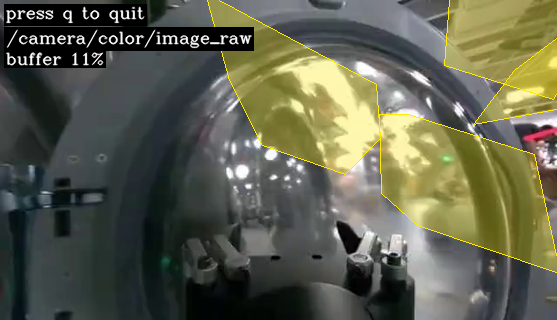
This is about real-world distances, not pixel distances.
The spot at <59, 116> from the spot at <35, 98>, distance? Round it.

2 cm.

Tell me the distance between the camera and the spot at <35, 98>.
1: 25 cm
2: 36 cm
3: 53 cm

1: 25 cm

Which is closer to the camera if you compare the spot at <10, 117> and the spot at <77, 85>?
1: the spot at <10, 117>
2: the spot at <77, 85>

1: the spot at <10, 117>

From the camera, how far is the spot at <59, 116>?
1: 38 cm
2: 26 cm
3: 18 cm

2: 26 cm

